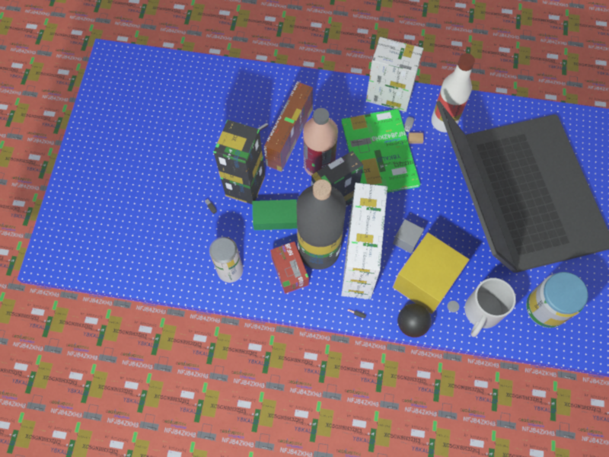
Can you tell me whether pixel column 311, row 89 or the box seen at column 365, row 241 is closer to the camera?
Answer: The box seen at column 365, row 241.
Find the distance between the can seen at column 226, row 259 and the camera.
Answer: Approx. 4.2 feet.
Depth of the bottle seen at column 319, row 142 from the viewer?
Answer: Approx. 4.4 feet.
Depth estimate for pixel column 607, row 198, please.
Answer: Approx. 4.8 feet.
